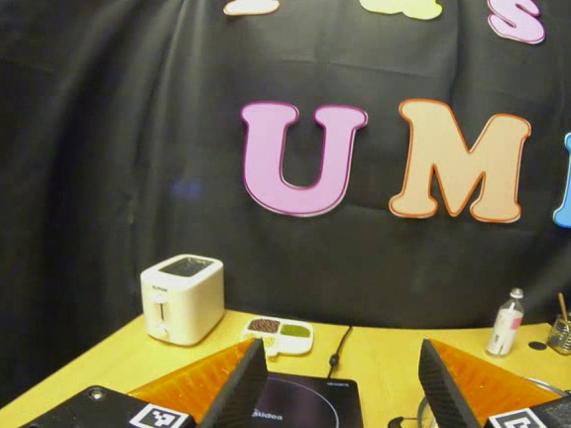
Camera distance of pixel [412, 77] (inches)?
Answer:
Roughly 23.9 in from the viewpoint.
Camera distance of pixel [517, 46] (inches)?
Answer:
Roughly 20.5 in from the viewpoint.
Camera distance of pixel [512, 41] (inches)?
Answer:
Roughly 20.6 in from the viewpoint.
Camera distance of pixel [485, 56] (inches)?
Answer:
Roughly 21.7 in from the viewpoint.
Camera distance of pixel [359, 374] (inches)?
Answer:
Roughly 20.8 in from the viewpoint.
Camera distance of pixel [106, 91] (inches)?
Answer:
Roughly 24.6 in from the viewpoint.
